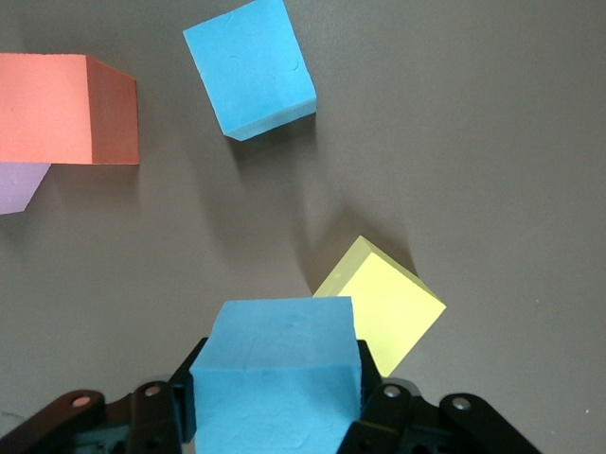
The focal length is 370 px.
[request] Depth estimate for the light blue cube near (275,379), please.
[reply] 12.1 cm
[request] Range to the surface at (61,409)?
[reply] 10.3 cm
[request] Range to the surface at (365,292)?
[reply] 23.0 cm
